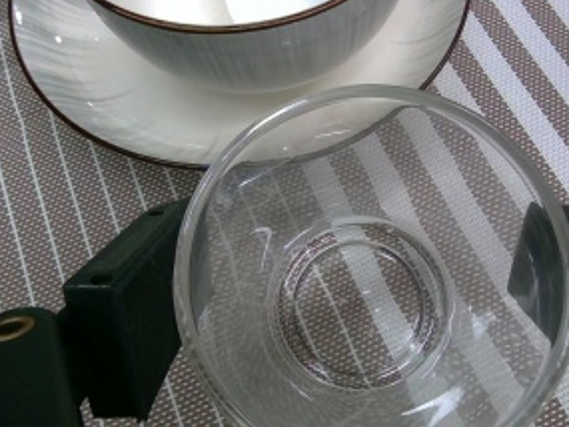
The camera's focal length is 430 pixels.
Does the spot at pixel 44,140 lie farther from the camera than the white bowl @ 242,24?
yes
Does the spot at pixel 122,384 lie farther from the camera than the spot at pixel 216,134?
no
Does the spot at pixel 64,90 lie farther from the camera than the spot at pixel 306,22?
yes
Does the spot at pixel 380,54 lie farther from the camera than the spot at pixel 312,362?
yes
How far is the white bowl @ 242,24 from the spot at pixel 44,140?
126 millimetres
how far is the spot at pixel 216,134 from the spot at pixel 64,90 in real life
59 millimetres
